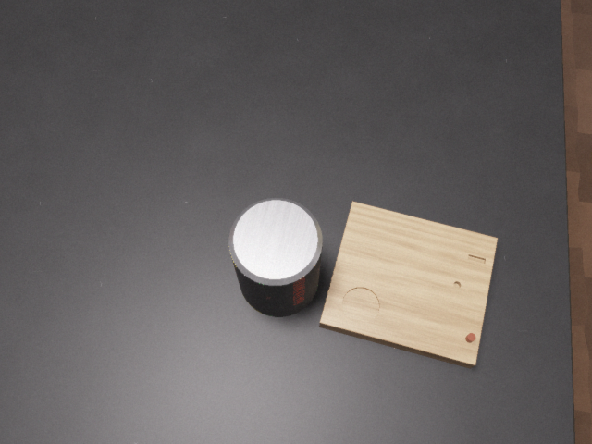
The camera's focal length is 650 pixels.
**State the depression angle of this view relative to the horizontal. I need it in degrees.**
roughly 68°

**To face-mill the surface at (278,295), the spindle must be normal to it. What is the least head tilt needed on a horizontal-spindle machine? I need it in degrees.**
roughly 0°

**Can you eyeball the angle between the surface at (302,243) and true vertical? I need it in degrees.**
roughly 90°

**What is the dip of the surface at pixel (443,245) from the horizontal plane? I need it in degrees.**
roughly 0°

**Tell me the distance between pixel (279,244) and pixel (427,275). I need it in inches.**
roughly 6 in

